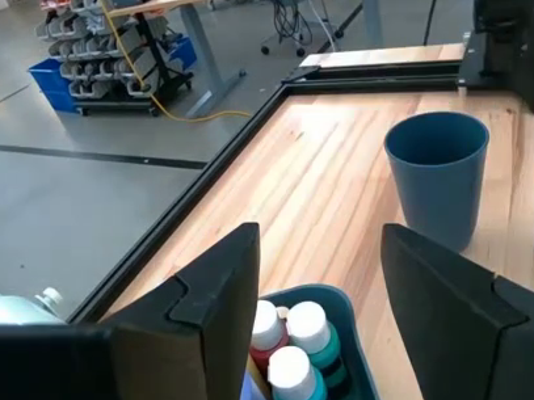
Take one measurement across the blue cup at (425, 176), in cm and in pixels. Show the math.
Actual size: about 7.4 cm
Opposite edges: (393, 172), (480, 185)
Apparent size = sqrt((480 - 393)^2 + (185 - 172)^2) = 88 px
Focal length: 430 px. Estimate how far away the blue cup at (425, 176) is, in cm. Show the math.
Depth = focal length * actual size / apparent size = 430 * 7.4 / 88 = 36.2 cm
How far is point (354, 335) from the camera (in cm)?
31.3
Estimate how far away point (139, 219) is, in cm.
224.1
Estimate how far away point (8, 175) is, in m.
3.103
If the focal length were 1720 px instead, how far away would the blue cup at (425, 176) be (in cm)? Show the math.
Depth = focal length * actual size / apparent size = 1720 * 7.4 / 88 = 144.6 cm
